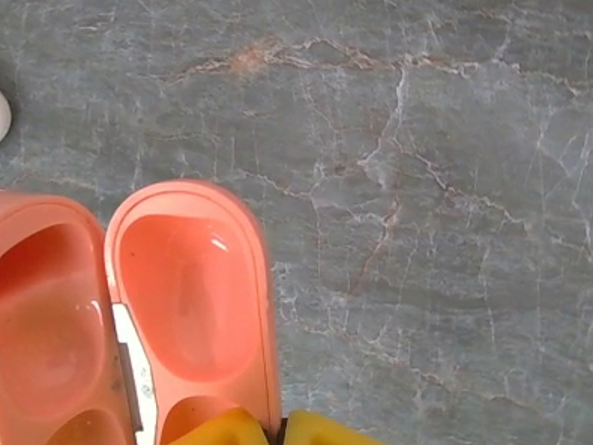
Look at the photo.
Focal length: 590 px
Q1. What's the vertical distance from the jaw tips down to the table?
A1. approximately 14.2cm

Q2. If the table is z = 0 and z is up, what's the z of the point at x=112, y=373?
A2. approximately 15.4cm

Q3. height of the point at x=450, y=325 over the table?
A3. approximately 0.0cm

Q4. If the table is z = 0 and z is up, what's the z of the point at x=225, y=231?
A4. approximately 15.9cm

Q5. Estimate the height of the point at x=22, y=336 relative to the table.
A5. approximately 16.4cm

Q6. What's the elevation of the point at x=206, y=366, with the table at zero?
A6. approximately 15.4cm

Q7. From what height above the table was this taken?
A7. approximately 23.0cm

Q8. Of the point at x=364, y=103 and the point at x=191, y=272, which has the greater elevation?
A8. the point at x=191, y=272

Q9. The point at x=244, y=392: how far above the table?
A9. approximately 15.4cm

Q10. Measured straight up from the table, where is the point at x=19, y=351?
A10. approximately 16.5cm

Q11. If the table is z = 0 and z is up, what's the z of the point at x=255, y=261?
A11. approximately 15.8cm

